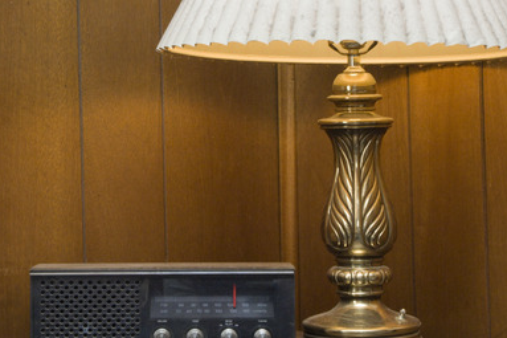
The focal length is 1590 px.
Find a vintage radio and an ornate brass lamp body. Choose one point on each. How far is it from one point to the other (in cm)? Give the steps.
Vintage radio: at (163, 317), depth ~ 168.8 cm
Ornate brass lamp body: at (358, 237), depth ~ 173.6 cm
Gap across the image ~ 22.7 cm
Depth gap = 173.6 - 168.8 = 4.8 cm
Distance = sqrt(gap across the image**2 + depth gap**2) = sqrt(22.7**2 + 4.8**2) = 23.2 cm
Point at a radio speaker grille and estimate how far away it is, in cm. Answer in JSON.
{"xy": [89, 316], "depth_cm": 169.3}
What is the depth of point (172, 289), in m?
1.693
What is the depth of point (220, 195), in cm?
207.3
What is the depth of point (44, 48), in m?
1.917
